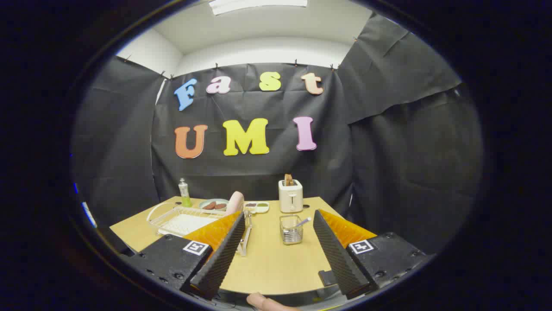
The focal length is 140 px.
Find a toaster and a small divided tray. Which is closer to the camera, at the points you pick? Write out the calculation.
Toaster: pixel (290, 197), depth ≈ 69.4 cm
Small divided tray: pixel (256, 206), depth ≈ 78.6 cm
Depths: 69.4 < 78.6
Answer: toaster
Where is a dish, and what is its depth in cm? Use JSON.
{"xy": [212, 204], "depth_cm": 78.5}
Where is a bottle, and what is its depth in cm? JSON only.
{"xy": [185, 193], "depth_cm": 69.9}
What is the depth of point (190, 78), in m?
0.92
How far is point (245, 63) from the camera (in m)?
1.00
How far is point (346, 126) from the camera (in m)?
1.08
